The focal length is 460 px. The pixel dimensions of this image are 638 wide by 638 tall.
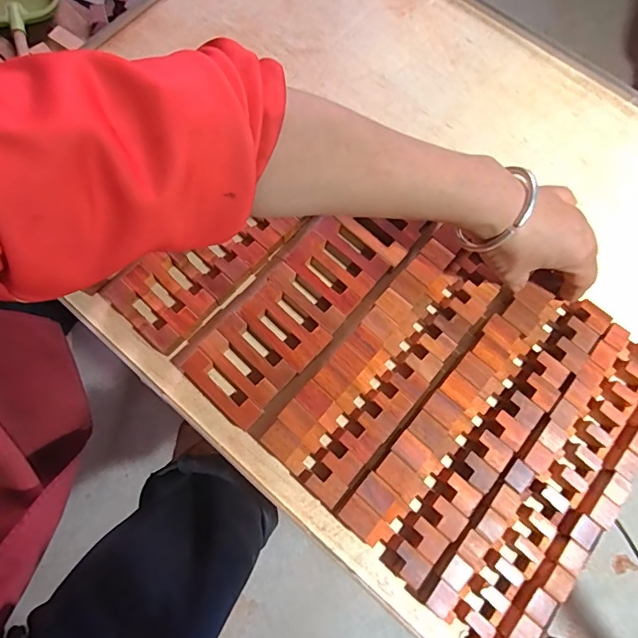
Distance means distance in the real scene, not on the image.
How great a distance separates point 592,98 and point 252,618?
989 mm

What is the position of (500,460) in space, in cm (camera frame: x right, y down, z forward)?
(14.9, 11.6, 40.2)

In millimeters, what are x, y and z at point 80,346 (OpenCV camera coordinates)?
(-544, 60, 1010)

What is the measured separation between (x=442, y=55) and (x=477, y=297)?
30.2 cm

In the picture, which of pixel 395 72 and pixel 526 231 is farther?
pixel 395 72

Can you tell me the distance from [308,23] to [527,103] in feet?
0.884

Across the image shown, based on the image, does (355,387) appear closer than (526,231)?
No

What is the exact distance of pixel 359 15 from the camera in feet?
1.747

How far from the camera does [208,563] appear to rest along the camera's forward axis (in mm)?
397

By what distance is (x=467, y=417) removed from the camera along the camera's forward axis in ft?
1.376

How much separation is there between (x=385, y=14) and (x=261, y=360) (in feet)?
1.452

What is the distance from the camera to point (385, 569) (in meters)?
0.398

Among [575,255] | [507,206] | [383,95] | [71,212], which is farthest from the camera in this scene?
[383,95]

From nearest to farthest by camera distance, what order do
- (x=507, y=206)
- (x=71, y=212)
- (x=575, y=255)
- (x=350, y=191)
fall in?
(x=71, y=212)
(x=350, y=191)
(x=507, y=206)
(x=575, y=255)

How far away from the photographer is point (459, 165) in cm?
31.1

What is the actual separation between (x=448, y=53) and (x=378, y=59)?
3.30 inches

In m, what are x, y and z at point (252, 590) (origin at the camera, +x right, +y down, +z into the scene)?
(-0.131, 0.512, 0.901)

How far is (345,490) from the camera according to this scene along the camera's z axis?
0.385m

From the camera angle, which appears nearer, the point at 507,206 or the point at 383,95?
the point at 507,206

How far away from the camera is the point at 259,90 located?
24.2 centimetres

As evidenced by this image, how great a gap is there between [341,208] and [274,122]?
7.6 cm

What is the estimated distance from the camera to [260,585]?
0.907 meters

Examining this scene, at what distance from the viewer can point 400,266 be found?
0.446m
